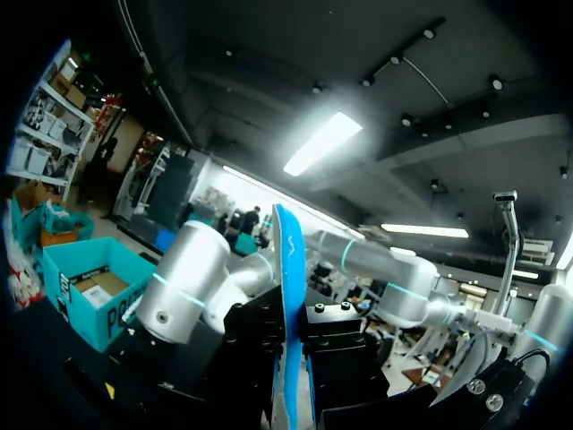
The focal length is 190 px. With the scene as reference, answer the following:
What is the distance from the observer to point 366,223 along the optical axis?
4.982 metres

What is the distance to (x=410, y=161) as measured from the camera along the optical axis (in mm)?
2135

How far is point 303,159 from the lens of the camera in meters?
2.590

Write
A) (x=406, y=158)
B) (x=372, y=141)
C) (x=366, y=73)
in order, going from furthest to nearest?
(x=372, y=141) → (x=406, y=158) → (x=366, y=73)

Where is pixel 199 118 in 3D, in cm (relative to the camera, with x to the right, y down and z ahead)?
(-218.8, -239.8, 361.0)

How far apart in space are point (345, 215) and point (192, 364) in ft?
15.804

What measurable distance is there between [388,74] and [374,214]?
3.777 metres

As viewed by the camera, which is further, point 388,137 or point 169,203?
point 388,137

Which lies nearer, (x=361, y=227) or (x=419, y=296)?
(x=419, y=296)

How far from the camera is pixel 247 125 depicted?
3.437 m

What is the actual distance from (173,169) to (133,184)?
8.156 ft

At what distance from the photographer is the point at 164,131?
136.84 inches

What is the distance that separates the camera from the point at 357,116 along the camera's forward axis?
219.4cm

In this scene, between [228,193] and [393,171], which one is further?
[228,193]

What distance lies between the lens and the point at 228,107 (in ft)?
10.066

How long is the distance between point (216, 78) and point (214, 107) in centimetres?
93.6

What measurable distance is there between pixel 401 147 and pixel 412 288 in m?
2.389

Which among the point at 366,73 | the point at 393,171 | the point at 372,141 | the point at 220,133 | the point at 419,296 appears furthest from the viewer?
the point at 220,133

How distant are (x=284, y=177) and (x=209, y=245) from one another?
456.3cm

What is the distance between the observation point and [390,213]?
416.9 cm

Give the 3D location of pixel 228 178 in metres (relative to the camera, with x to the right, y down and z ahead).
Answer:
(-1.627, -1.073, 4.609)

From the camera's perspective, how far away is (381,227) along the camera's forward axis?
4713 mm

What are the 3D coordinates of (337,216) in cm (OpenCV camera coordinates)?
(118.9, -10.6, 481.9)
